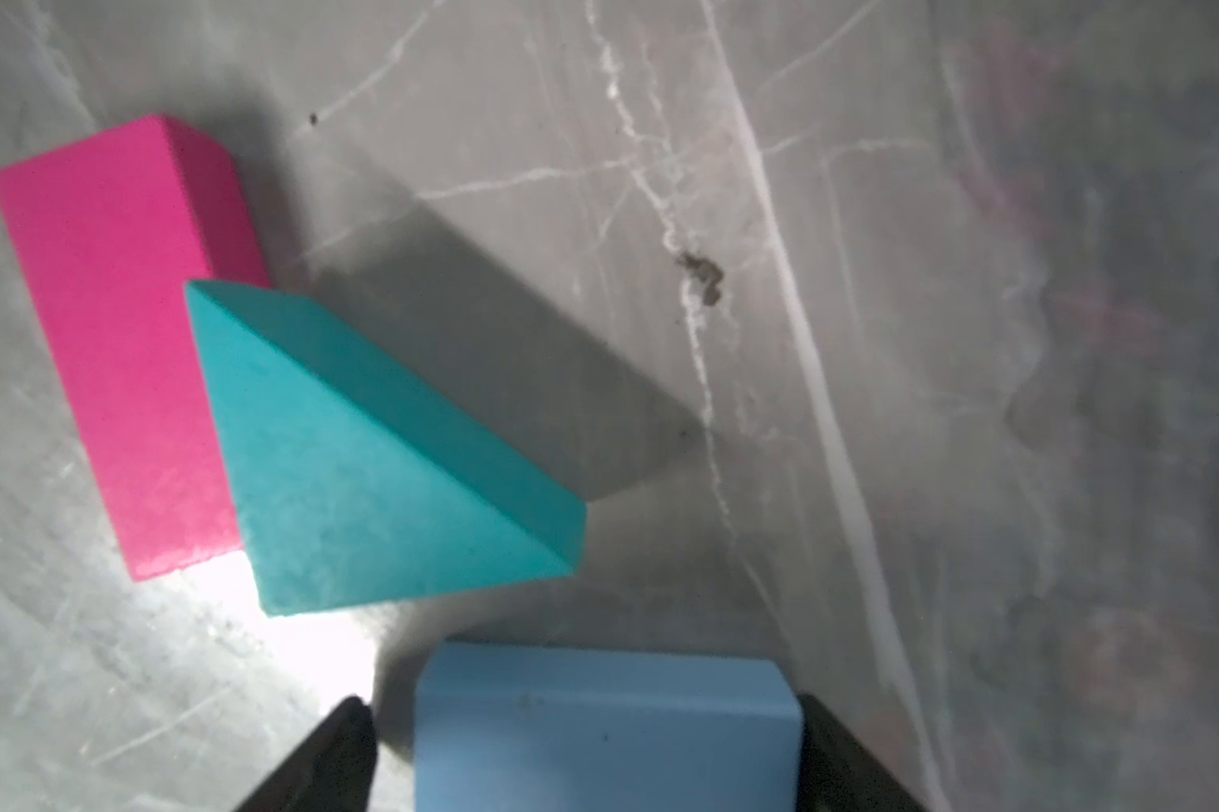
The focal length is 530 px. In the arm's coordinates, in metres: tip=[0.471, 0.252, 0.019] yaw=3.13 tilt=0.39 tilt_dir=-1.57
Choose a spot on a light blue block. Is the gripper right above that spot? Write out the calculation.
Light blue block: pixel (599, 765)
Where the gripper would land: (575, 736)
Offset right in the image ≈ 0.003 m
Offset up in the image ≈ 0.005 m, ignoring height (the point only appears below the landing spot because of the viewpoint)
Image right, in the arm's axes = (cos(yaw), sin(yaw)) = (cos(3.13), sin(3.13)) = (-1.000, 0.012)
Image up, in the arm's axes = (-sin(yaw), cos(yaw)) = (-0.012, -1.000)
Move = offset right × image right + offset up × image up = 0.003 × (-1.000, 0.012) + 0.005 × (-0.012, -1.000) = (-0.003, -0.005) m
New position = tip + move = (0.471, 0.252) + (-0.003, -0.005) = (0.468, 0.247) m
Length of the move = √((-0.003)² + (-0.005)²) = 0.006 m
Lined up (within 0.02 m)? 0.006 < 0.02, so yes
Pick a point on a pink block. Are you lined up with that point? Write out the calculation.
Pink block: pixel (122, 346)
Where the gripper would land: (575, 736)
Offset right in the image ≈ -0.066 m
Offset up in the image ≈ 0.063 m
Image right, in the arm's axes = (cos(yaw), sin(yaw)) = (cos(3.13), sin(3.13)) = (-1.000, 0.012)
Image up, in the arm's axes = (-sin(yaw), cos(yaw)) = (-0.012, -1.000)
Move = offset right × image right + offset up × image up = -0.066 × (-1.000, 0.012) + 0.063 × (-0.012, -1.000) = (0.065, -0.064) m
New position = tip + move = (0.471, 0.252) + (0.065, -0.064) = (0.536, 0.188) m
Length of the move = √(0.065² + (-0.064)²) = 0.091 m
Lined up (within 0.02 m)? 0.091 ≥ 0.02, so no
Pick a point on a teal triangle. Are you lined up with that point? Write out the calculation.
Teal triangle: pixel (371, 472)
Where the gripper would land: (575, 736)
Offset right in the image ≈ -0.027 m
Offset up in the image ≈ 0.048 m
Image right, in the arm's axes = (cos(yaw), sin(yaw)) = (cos(3.13), sin(3.13)) = (-1.000, 0.012)
Image up, in the arm's axes = (-sin(yaw), cos(yaw)) = (-0.012, -1.000)
Move = offset right × image right + offset up × image up = -0.027 × (-1.000, 0.012) + 0.048 × (-0.012, -1.000) = (0.026, -0.048) m
New position = tip + move = (0.471, 0.252) + (0.026, -0.048) = (0.497, 0.204) m
Length of the move = √(0.026² + (-0.048)²) = 0.055 m
Lined up (within 0.02 m)? 0.055 ≥ 0.02, so no
